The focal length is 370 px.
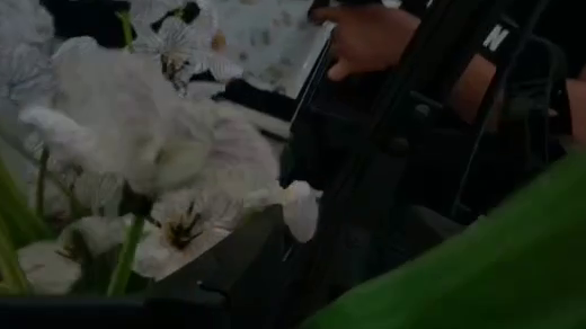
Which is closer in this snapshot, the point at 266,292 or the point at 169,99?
the point at 266,292

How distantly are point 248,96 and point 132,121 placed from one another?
2179mm

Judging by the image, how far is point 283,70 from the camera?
6.944ft

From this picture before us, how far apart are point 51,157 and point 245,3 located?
204.0cm

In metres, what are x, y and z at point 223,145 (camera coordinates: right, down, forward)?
(-0.022, -0.006, 0.121)

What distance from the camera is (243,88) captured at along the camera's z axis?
222.1 centimetres

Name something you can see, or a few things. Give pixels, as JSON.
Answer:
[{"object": "blurred green leaf", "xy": [541, 249]}]

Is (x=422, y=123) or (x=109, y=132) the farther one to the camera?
(x=422, y=123)

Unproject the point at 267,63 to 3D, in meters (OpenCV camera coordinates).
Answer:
(-0.143, -0.581, 2.112)

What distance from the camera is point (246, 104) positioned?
89.52 inches

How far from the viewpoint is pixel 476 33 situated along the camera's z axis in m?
0.15

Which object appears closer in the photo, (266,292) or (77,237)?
(266,292)

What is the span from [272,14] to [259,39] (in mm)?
160

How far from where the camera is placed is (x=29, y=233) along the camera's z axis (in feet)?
0.39

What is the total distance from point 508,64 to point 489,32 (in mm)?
20

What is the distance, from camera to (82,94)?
0.11 metres

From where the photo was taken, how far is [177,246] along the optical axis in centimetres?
11.6

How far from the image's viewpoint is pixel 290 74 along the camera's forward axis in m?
2.13
